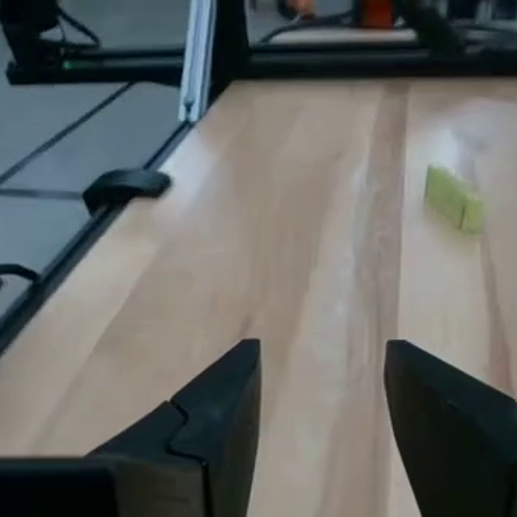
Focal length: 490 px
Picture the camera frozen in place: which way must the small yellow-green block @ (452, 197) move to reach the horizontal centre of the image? left
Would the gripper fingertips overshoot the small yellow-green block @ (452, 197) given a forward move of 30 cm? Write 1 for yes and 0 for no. 1
